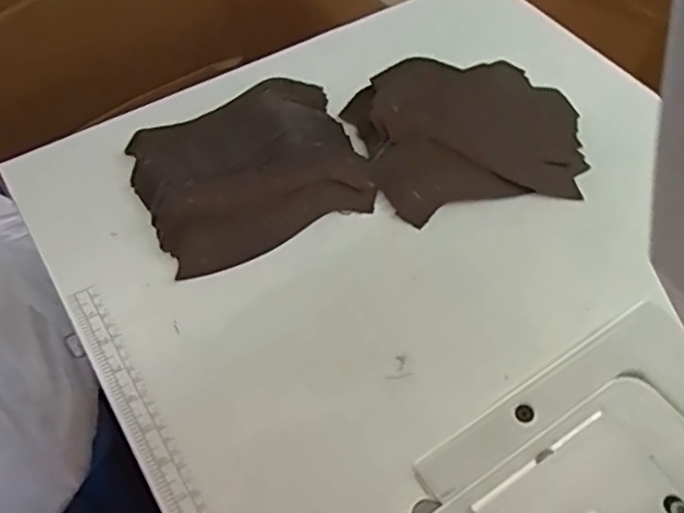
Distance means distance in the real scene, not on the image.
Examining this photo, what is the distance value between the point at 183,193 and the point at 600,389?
12.82 inches

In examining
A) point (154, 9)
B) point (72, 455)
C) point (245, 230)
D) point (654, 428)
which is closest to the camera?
point (654, 428)

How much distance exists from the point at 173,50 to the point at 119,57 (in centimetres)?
8.4

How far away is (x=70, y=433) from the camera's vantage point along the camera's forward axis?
59.8cm

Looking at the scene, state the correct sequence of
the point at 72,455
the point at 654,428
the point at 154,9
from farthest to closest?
the point at 154,9 > the point at 72,455 > the point at 654,428

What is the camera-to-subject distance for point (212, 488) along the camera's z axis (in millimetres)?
418

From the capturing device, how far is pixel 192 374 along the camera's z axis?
18.12 inches

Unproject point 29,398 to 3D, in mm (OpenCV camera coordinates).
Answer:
(-266, 121, 581)

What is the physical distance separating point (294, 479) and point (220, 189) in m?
0.221

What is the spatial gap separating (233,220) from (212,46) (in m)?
0.666

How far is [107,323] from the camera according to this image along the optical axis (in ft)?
1.584

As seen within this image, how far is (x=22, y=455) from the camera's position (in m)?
0.562

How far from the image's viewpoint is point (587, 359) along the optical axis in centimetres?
44.5

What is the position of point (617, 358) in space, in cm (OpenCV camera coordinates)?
(17.8, 6.5, 44.0)

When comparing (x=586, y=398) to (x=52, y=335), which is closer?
(x=586, y=398)

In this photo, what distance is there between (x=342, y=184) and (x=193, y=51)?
65.4 cm

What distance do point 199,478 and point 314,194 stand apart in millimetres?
226

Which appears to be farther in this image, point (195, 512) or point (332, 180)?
point (332, 180)

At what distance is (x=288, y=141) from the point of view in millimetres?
538

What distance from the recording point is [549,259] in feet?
1.679

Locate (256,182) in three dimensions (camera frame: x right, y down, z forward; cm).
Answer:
(-6.6, -5.7, 52.3)

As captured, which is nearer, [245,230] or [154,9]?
[245,230]

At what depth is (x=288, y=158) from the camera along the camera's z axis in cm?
53.3
